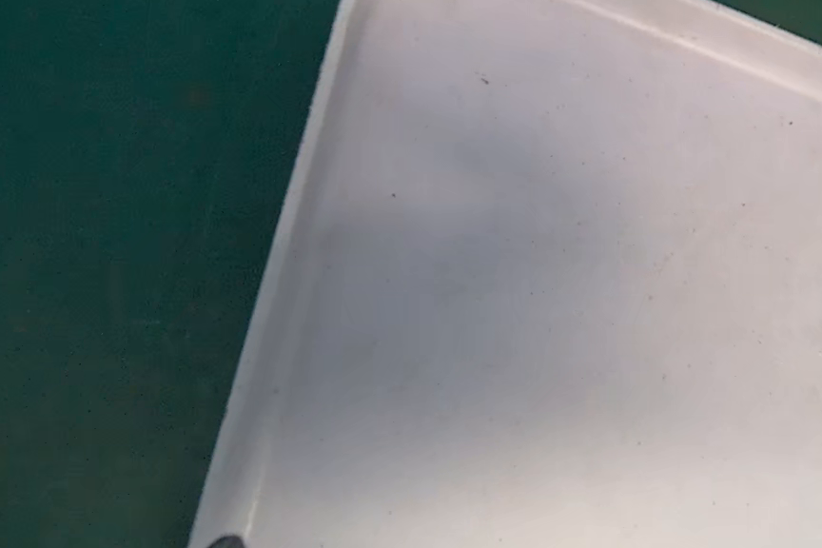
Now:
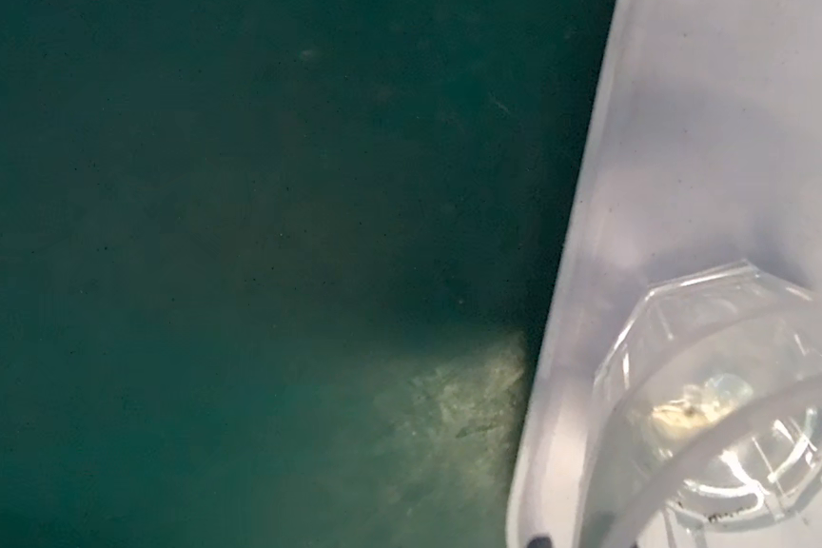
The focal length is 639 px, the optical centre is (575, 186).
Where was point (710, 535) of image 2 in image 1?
out of view
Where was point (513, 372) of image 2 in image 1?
out of view
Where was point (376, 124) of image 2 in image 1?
out of view
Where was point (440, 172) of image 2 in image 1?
out of view
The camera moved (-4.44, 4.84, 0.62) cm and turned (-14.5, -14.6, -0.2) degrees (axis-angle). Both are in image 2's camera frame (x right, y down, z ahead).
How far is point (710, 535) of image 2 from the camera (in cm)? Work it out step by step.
Match in image 1: out of view, so can't triangulate
Depth ≈ 14.9 cm
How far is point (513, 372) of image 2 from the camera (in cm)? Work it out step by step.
Match in image 1: out of view, so can't triangulate
Depth ≈ 16.0 cm
